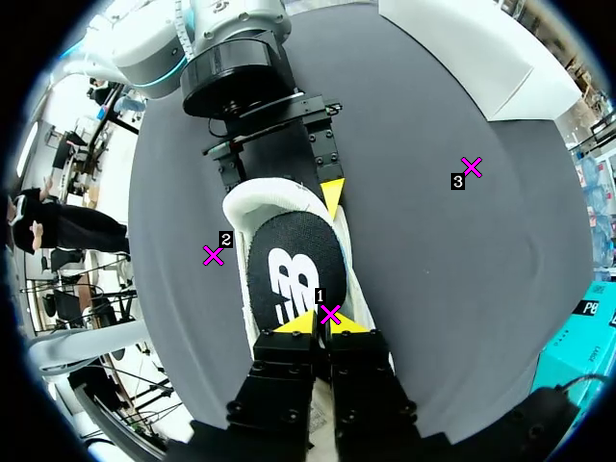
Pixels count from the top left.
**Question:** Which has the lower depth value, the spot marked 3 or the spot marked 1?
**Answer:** The spot marked 1.

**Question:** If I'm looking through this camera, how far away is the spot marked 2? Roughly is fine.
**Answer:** ~232 mm.

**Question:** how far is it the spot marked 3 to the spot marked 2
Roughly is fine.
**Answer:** ~344 mm.

